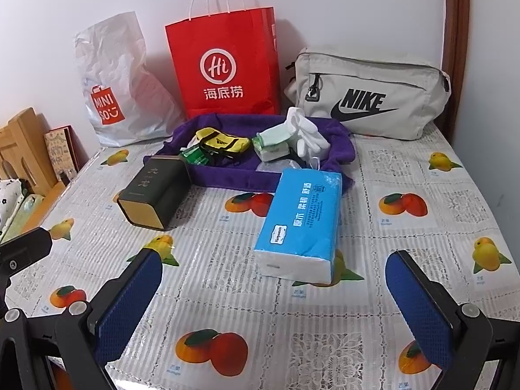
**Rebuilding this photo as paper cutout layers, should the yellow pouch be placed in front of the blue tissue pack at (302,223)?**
no

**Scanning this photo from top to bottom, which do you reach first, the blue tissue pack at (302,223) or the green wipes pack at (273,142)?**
the green wipes pack

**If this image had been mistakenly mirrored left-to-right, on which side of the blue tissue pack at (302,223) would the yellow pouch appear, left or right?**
right

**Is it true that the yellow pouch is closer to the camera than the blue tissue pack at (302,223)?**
no

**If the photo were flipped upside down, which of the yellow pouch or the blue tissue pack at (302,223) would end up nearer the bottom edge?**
the yellow pouch

